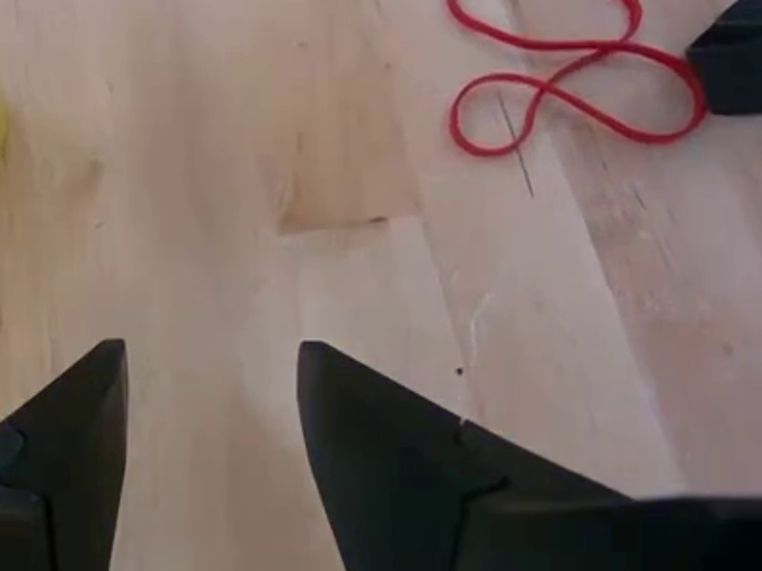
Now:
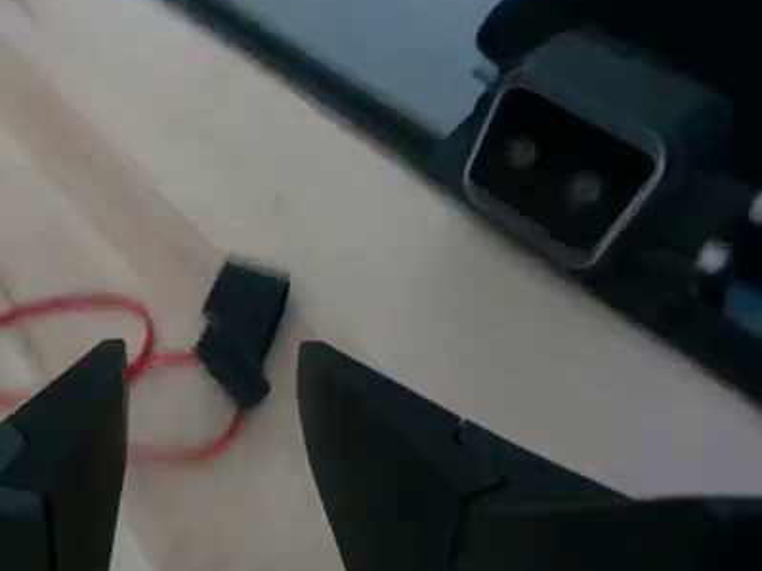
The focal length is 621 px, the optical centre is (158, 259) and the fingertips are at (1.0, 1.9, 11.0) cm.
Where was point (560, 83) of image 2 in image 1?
out of view
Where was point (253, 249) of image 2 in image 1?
out of view
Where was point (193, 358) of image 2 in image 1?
[672, 63]
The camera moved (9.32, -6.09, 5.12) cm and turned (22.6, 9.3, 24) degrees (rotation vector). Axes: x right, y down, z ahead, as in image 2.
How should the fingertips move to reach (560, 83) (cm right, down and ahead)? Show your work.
Match in image 1: out of view, so can't triangulate
Depth ≈ 14.8 cm
Right of the camera ≈ 9.7 cm
Down from the camera ≈ -4.3 cm
Offset = (right, down, depth) - fingertips = (9.7, -4.3, 14.8) - (1.0, 1.9, 11.0) = (8.7, -6.2, 3.8) cm
Between the fingers? no
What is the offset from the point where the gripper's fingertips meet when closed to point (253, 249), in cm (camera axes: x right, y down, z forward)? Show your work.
Match in image 1: out of view, so can't triangulate
Depth ≈ 20.0 cm
Right of the camera = (x - centre x) · depth / focal length = (253 - 158) · 20.0 / 621 = 3.1 cm
Down from the camera = (y - centre y) · depth / focal length = (249 - 259) · 20.0 / 621 = -0.3 cm
Offset = (right, down, depth) - fingertips = (3.1, -0.3, 20.0) - (1.0, 1.9, 11.0) = (2.1, -2.2, 9.0) cm
Between the fingers? no
